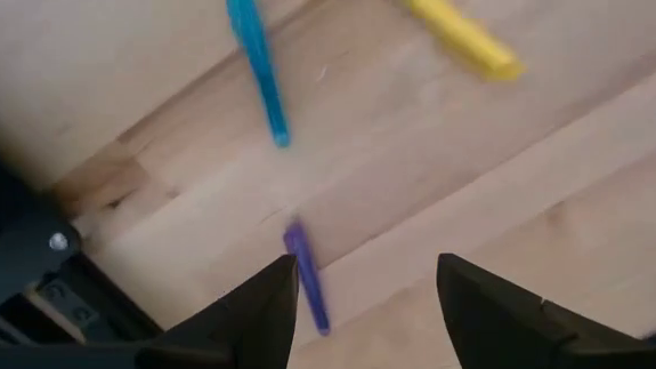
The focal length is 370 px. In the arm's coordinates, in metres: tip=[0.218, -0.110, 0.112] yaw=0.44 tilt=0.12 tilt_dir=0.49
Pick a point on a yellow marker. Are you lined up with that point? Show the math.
Yellow marker: pixel (467, 38)
Going straight down, the gripper lands at: (330, 173)
Error right in the picture: about 0.073 m
Error up in the picture: about 0.074 m
Picture right, in the arm's axes = (cos(yaw), sin(yaw)) = (cos(0.44), sin(0.44)) = (0.905, 0.426)
Picture up, in the arm's axes = (-sin(yaw), cos(yaw)) = (-0.426, 0.905)
Move = error right * picture right + error up * picture up = 0.073 * (0.905, 0.426) + 0.074 * (-0.426, 0.905) = (0.035, 0.098) m
Goal = tip + move = (0.218, -0.110) + (0.035, 0.098) = (0.253, -0.012) m
Distance to move = sqrt(0.035^2 + 0.098^2) = 0.104 m
Lined up (within 0.02 m)? 0.104 >= 0.02, so no
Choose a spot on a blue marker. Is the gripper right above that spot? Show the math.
Blue marker: pixel (294, 238)
Going straight down, the gripper lands at: (330, 173)
Error right in the picture: about -0.024 m
Error up in the picture: about -0.042 m
Picture right, in the arm's axes = (cos(yaw), sin(yaw)) = (cos(0.44), sin(0.44)) = (0.905, 0.426)
Picture up, in the arm's axes = (-sin(yaw), cos(yaw)) = (-0.426, 0.905)
Move = error right * picture right + error up * picture up = -0.024 * (0.905, 0.426) + (-0.042) * (-0.426, 0.905) = (-0.004, -0.048) m
Goal = tip + move = (0.218, -0.110) + (-0.004, -0.048) = (0.214, -0.158) m
Distance to move = sqrt((-0.004)^2 + (-0.048)^2) = 0.048 m
Lined up (within 0.02 m)? 0.048 >= 0.02, so no
